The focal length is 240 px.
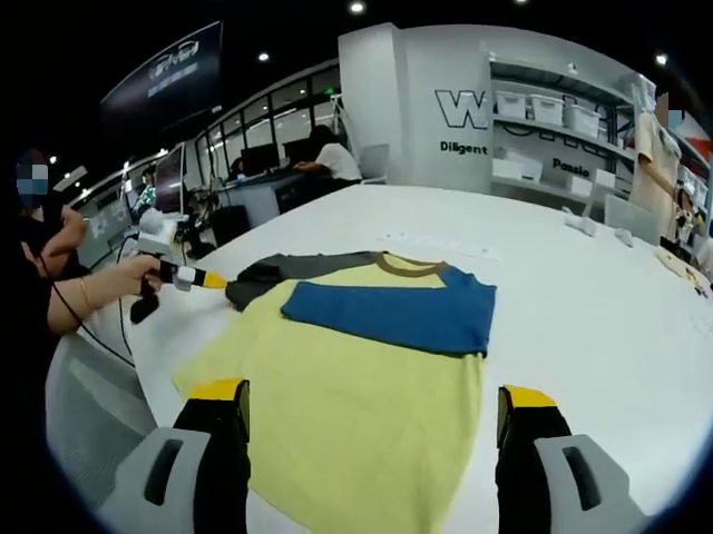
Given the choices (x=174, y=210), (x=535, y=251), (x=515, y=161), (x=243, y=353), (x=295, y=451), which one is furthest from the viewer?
(x=515, y=161)

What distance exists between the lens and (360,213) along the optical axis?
73.8 centimetres

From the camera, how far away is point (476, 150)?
208.4 cm

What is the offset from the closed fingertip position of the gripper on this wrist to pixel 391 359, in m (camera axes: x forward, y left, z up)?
(0.132, -0.014, -0.038)

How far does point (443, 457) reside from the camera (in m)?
0.156

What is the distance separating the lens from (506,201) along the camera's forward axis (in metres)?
0.815

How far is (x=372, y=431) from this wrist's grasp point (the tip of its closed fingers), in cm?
10.7

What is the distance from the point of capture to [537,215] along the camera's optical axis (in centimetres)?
67.8

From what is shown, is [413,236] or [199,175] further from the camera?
[199,175]

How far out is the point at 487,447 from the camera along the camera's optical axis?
0.155 meters

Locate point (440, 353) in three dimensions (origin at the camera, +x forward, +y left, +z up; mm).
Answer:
(260, -84, -88)

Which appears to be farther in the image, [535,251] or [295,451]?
[535,251]

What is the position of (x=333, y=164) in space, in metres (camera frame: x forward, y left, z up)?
(2.020, 0.343, 1.089)

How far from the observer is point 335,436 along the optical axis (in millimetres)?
184

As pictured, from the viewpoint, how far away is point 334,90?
8.922 ft

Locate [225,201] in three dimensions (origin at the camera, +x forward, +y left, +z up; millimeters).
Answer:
(2368, 1762, 942)

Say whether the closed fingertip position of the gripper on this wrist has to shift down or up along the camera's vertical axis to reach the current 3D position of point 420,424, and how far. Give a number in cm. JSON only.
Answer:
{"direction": "down", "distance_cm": 8.3}

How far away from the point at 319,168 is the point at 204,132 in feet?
16.172

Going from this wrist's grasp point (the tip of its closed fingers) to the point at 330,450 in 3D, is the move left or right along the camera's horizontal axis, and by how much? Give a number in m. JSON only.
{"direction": "left", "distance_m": 0.048}

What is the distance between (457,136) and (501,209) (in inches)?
77.39

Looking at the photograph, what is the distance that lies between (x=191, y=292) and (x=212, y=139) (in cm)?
617.1

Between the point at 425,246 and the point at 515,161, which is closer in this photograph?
the point at 425,246

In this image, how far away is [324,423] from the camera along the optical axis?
19.7 centimetres

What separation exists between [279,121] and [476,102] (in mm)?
3314

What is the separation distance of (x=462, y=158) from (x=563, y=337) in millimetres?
2526

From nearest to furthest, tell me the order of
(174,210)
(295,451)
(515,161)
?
(295,451), (174,210), (515,161)

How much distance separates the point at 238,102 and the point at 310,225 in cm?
494.7
